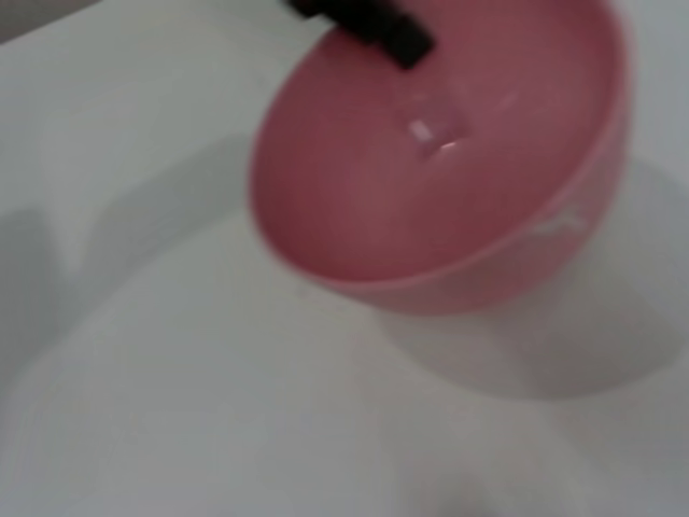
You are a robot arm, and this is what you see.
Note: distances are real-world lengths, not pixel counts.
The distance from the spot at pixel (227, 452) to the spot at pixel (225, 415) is 0.02 metres.
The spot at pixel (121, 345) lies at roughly 0.33 metres from the camera.
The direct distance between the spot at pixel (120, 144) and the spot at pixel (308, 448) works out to 0.25 metres.
